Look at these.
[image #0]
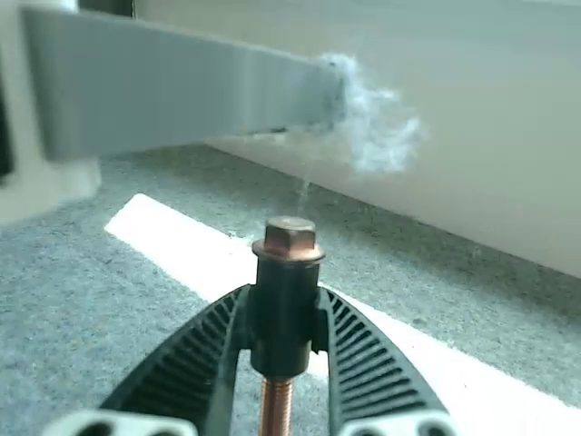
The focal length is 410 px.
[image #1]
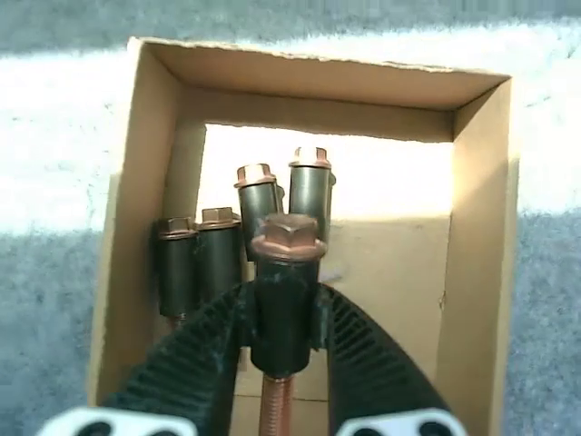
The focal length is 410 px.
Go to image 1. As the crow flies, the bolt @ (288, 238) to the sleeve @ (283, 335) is 0.028 meters.
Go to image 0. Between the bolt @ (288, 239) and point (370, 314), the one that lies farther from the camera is point (370, 314).
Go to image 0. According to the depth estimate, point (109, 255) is 0.377 meters from the camera.
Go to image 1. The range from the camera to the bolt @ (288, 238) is 0.111 meters.
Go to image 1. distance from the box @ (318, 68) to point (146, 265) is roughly 0.113 meters
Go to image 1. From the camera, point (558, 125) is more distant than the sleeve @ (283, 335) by 0.095 meters.
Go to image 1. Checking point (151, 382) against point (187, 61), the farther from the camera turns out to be point (187, 61).
